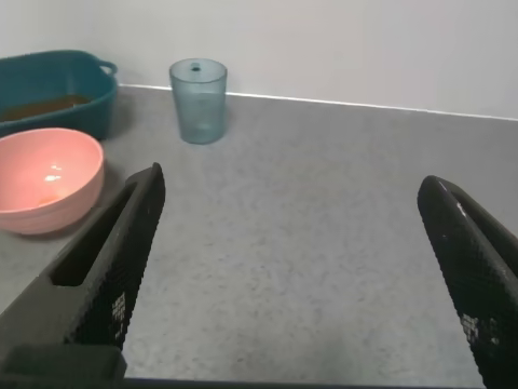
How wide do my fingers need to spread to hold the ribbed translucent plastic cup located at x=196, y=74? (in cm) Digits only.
7.2
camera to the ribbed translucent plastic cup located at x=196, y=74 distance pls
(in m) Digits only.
0.549
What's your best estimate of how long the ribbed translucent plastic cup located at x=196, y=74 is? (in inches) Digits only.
5.1
